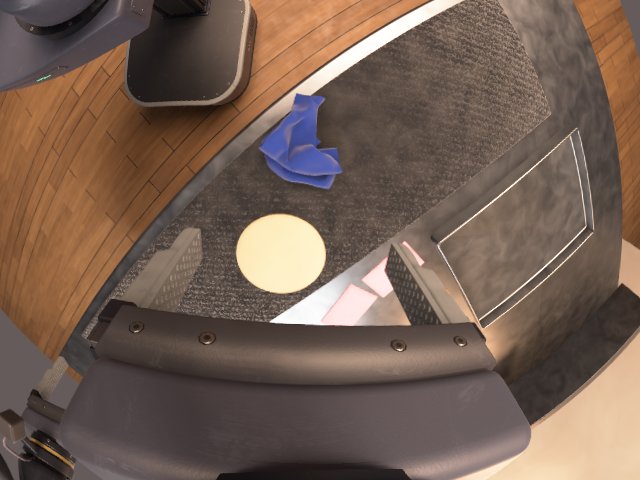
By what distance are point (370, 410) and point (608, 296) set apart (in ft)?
4.747

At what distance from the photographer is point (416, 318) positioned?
0.124 m

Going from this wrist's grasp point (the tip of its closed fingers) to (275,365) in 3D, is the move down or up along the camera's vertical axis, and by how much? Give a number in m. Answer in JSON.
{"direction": "down", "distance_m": 0.023}

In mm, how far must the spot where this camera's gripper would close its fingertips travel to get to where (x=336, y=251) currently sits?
380

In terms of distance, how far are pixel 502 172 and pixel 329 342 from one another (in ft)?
1.963

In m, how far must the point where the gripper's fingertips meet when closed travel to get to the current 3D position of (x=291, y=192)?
0.334

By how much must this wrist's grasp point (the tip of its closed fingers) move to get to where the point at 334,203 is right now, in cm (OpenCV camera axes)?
(3.9, -7.0, 33.5)

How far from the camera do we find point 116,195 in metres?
1.204

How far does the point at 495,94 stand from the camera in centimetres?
42.1

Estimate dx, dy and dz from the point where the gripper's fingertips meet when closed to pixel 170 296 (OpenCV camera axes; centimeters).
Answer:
(-5.0, 1.8, -5.4)

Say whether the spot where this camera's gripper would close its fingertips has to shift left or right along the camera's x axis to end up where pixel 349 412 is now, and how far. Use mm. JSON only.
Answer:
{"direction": "right", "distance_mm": 20}

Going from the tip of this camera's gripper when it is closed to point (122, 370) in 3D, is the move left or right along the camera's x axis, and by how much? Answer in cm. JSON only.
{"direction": "left", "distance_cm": 3.1}

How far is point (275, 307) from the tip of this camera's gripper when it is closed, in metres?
0.454

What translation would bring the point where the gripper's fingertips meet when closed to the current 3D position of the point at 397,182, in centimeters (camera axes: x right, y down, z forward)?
(15.2, -10.9, 32.6)

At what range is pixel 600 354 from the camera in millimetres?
663

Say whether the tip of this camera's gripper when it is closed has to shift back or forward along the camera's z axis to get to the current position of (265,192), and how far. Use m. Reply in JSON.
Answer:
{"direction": "forward", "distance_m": 0.316}

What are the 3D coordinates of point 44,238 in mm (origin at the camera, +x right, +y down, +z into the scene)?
(-1804, -10, 1246)

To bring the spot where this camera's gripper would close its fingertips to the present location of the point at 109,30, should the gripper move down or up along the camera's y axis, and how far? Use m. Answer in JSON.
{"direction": "up", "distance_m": 0.251}

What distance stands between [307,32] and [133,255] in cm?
107.3

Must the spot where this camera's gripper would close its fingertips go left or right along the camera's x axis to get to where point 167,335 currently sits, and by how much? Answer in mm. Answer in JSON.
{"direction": "left", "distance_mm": 25}
